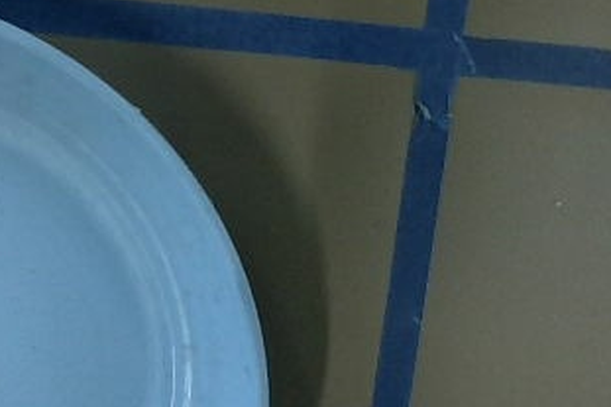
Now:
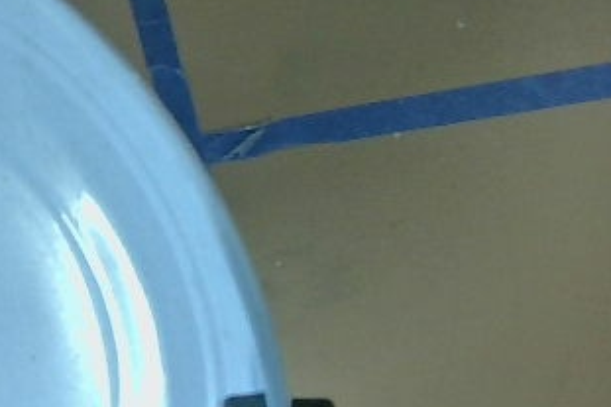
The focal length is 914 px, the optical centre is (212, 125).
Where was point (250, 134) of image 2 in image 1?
out of view
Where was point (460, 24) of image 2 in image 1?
out of view
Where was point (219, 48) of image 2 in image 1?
out of view
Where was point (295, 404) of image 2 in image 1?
on the gripper
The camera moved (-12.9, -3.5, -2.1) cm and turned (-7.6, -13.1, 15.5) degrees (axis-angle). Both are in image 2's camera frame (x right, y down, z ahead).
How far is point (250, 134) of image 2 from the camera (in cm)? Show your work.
Same point in image 1: out of view, so can't triangulate
Estimated depth ≈ 26.3 cm
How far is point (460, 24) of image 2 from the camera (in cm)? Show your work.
Same point in image 1: out of view, so can't triangulate
Estimated depth ≈ 24.6 cm
